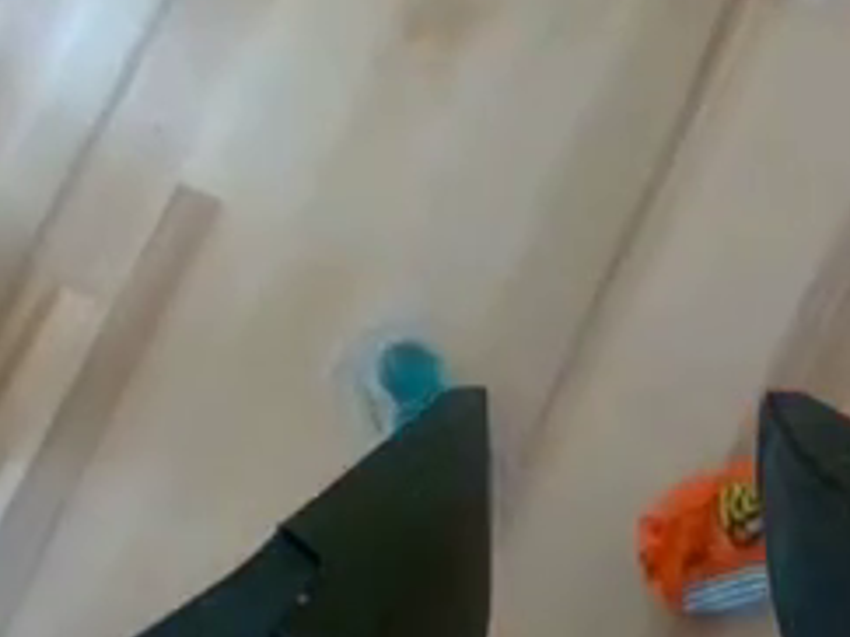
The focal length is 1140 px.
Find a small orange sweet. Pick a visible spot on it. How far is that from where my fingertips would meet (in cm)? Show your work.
Where the fingertips would meet: at (629, 439), depth ≈ 11.0 cm
Small orange sweet: at (708, 537), depth ≈ 29.9 cm
Ahead = object depth − fingertip depth = 29.9 − 11.0 = 18.9 cm
Right of the fingertips ≈ 3.9 cm
Down from the fingertips ≈ 5.9 cm
Distance = √(ahead² + right² + down²) = √(18.9² + 3.9² + 5.9²) = 20.2 cm
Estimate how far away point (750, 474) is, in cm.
30.1
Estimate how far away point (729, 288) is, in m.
0.330
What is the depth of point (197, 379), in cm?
38.3
